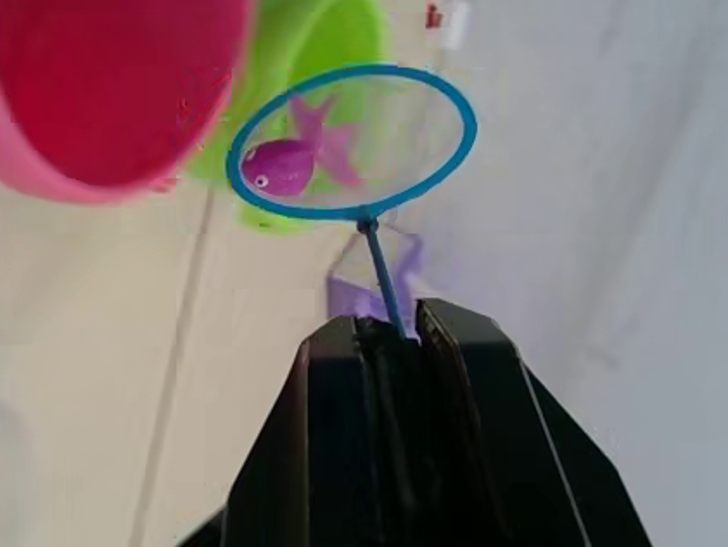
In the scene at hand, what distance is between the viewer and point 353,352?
75mm

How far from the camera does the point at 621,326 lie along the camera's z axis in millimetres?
729

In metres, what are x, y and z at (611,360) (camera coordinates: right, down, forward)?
(0.269, 0.096, 0.738)

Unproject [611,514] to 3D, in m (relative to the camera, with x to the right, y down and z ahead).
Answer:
(0.022, 0.022, 0.061)

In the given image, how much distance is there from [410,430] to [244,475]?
0.056 feet

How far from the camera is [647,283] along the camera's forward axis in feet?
2.34

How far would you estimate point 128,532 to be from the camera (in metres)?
0.46

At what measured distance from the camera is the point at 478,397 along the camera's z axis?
0.217ft

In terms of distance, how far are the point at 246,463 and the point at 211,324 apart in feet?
1.32

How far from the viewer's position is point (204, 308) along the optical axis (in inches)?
17.28

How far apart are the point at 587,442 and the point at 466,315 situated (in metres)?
0.02

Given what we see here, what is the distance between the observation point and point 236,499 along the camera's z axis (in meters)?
0.06

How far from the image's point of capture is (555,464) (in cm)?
6.2

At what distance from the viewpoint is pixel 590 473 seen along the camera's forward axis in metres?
0.06

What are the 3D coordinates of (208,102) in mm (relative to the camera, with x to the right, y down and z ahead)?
(-49, -53, 212)
